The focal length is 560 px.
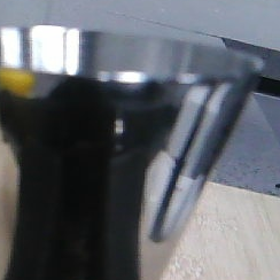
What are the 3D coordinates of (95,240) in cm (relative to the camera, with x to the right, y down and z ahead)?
(-0.5, 1.2, 6.7)

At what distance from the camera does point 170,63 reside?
0.438ft

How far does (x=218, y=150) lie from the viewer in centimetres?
11.5

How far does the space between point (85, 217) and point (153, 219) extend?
0.056 ft

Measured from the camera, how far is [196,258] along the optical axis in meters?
0.251

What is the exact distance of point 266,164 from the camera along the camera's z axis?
0.421 metres

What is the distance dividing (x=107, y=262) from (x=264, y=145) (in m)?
0.398

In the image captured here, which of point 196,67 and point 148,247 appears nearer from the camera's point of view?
point 148,247

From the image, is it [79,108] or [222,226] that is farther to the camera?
[222,226]

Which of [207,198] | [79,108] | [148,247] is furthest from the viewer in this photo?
[207,198]

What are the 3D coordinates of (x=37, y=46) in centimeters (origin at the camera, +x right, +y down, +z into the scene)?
(-2.2, -2.1, 12.3)

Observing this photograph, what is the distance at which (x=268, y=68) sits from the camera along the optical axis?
792 mm

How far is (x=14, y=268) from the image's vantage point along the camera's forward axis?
0.233 feet

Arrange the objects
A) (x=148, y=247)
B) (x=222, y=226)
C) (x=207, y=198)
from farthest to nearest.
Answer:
(x=207, y=198)
(x=222, y=226)
(x=148, y=247)

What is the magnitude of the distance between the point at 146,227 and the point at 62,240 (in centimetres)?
1.4

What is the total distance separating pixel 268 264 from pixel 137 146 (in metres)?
0.214

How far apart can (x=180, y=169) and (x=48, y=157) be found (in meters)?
0.023

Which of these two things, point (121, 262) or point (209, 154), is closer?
point (121, 262)

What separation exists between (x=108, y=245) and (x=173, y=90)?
0.020m

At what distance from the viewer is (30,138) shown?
0.199 feet

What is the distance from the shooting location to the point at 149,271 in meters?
0.083

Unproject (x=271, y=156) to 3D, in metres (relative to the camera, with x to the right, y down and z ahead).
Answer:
(0.096, 0.012, 0.437)

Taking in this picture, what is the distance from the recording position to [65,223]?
65 millimetres
